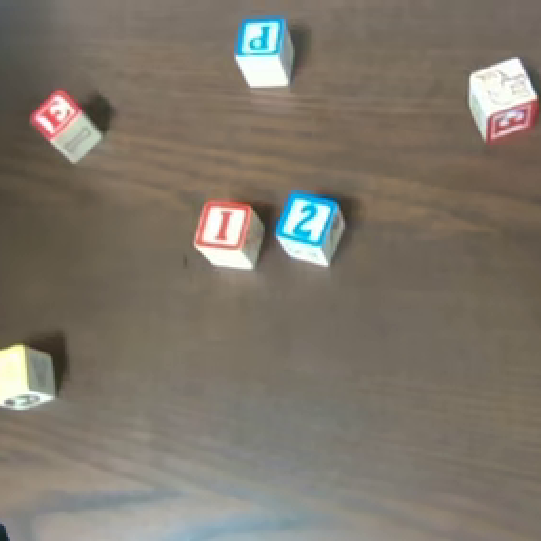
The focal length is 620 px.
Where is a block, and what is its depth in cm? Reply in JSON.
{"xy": [265, 44], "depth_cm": 39.4}
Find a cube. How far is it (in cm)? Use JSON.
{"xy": [503, 101], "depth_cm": 35.1}
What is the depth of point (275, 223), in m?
0.40
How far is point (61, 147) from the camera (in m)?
0.43
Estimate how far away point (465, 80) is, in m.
0.39
